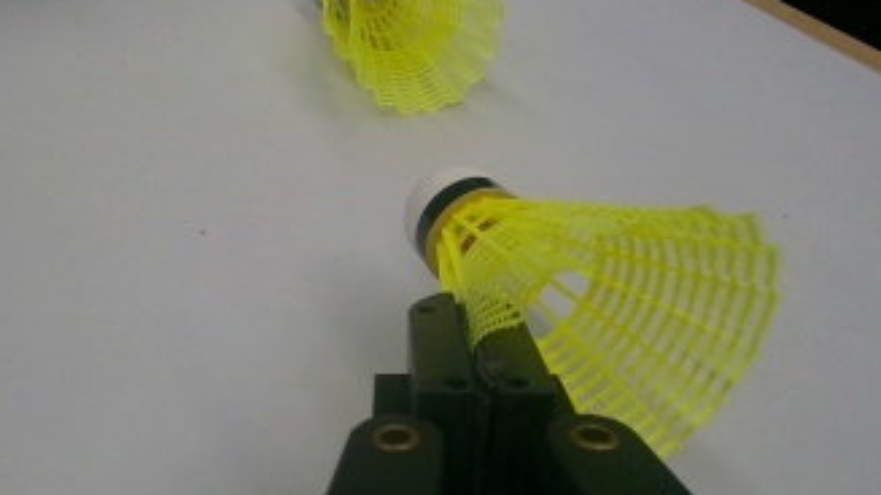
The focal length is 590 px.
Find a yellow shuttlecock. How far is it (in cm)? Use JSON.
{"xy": [410, 28], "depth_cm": 25.3}
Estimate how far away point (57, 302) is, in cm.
15.6
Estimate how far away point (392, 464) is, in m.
0.066
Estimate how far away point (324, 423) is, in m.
0.144
